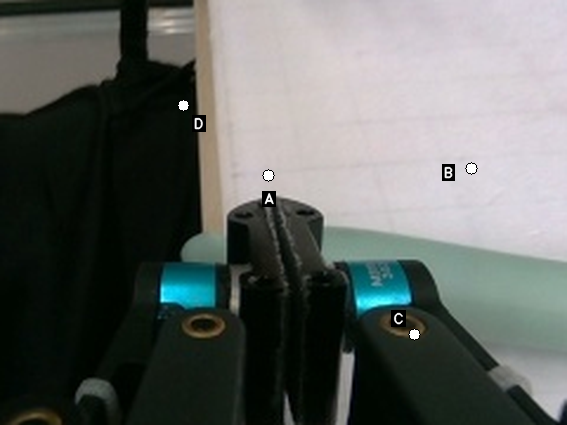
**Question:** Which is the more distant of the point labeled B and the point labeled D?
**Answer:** That's the point labeled D.

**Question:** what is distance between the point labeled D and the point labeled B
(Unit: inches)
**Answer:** approx 6.5 inches

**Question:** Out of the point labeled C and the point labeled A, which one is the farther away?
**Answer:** The point labeled A is farther.

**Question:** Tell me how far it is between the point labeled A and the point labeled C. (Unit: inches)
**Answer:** roughly 4.4 inches

